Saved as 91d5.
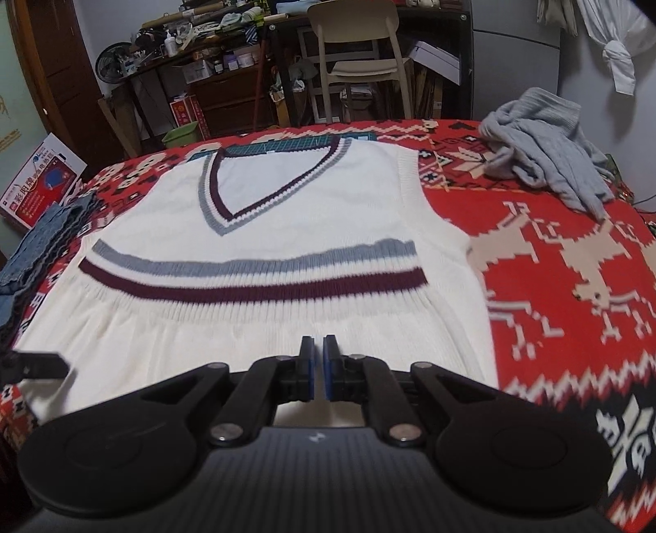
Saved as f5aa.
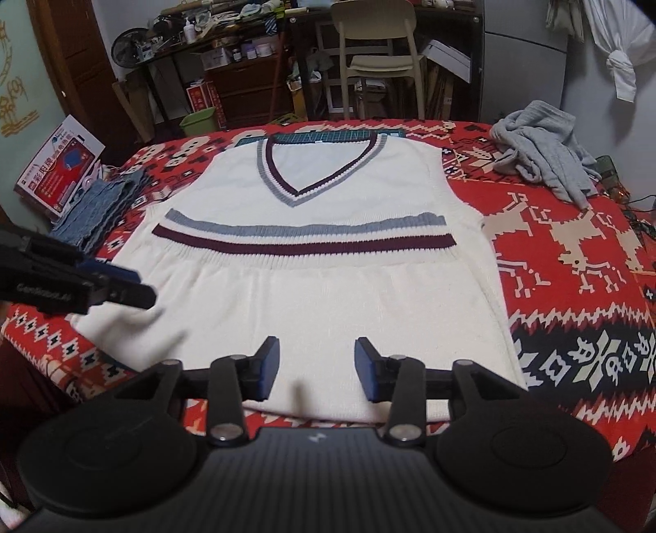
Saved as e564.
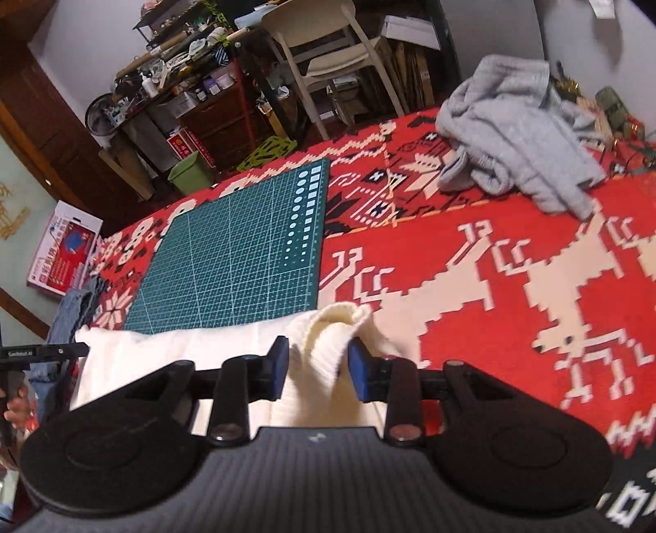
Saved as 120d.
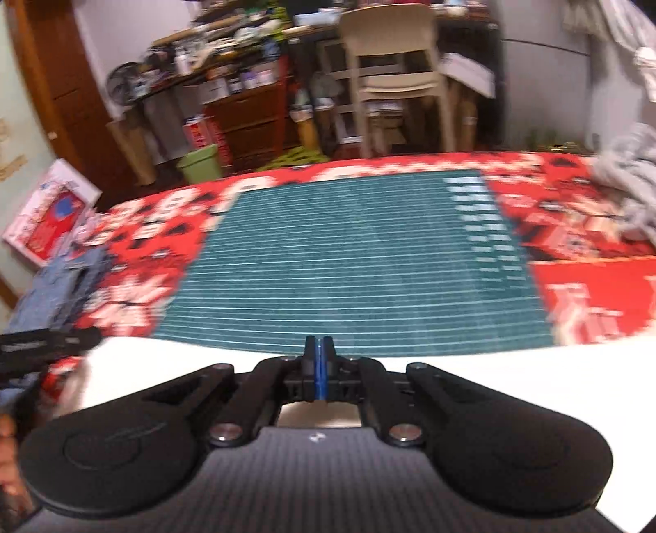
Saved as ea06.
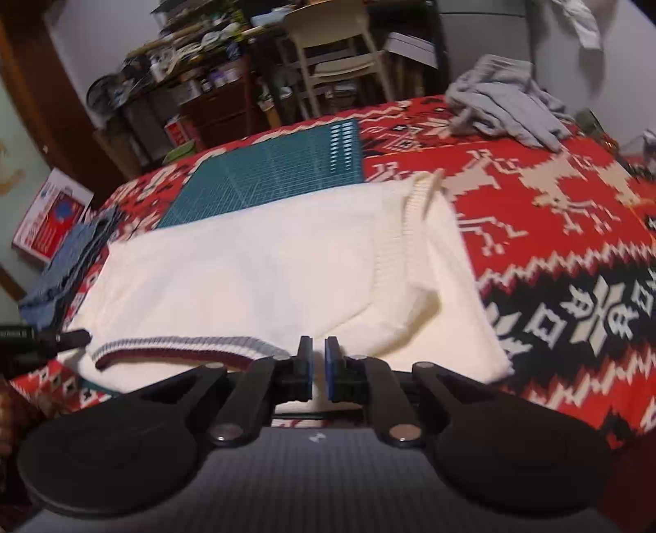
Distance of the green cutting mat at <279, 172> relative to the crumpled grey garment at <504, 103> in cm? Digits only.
32.5
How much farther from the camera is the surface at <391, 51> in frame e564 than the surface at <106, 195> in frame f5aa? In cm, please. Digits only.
73.5
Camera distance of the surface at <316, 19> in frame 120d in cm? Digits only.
103.7
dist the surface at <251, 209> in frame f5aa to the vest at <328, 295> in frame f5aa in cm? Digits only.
16.4
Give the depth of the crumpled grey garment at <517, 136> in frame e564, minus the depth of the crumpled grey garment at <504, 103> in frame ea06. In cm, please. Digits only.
-8.8
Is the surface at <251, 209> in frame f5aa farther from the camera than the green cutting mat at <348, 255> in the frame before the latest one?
yes
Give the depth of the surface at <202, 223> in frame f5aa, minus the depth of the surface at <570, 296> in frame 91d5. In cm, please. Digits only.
16.9
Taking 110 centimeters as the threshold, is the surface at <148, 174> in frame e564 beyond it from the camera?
yes
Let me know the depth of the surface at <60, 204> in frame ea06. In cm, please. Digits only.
117.5
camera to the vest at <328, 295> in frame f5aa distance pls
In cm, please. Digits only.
25.1
